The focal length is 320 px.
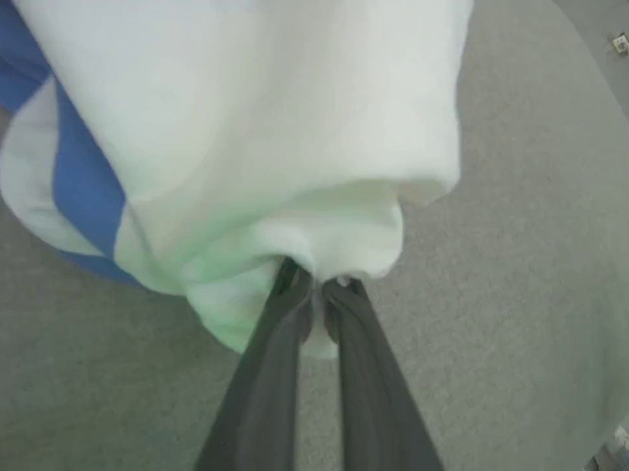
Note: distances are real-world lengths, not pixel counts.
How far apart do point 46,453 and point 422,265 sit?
17.0 cm

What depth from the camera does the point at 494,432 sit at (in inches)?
6.82

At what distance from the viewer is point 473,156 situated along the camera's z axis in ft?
0.710

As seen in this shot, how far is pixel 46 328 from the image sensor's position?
3.91 inches

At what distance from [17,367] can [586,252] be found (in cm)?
35.0

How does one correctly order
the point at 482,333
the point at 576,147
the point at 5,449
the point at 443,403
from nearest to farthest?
the point at 5,449
the point at 443,403
the point at 482,333
the point at 576,147

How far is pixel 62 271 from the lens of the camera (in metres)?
0.104

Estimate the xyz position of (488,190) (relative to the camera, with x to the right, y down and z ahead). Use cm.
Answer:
(11.7, -3.1, 21.5)

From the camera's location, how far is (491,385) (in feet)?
0.587

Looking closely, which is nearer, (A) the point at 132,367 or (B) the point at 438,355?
(A) the point at 132,367

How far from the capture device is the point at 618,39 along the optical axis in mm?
1456

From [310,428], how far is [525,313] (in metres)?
0.157

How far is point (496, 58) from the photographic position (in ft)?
0.904

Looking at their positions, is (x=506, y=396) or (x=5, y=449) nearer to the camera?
(x=5, y=449)

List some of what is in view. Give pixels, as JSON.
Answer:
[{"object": "shirt", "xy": [253, 131]}]

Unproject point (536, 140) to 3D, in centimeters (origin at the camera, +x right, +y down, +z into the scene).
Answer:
(18.5, -7.9, 26.2)

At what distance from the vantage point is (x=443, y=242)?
185 mm

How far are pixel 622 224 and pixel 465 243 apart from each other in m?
0.241
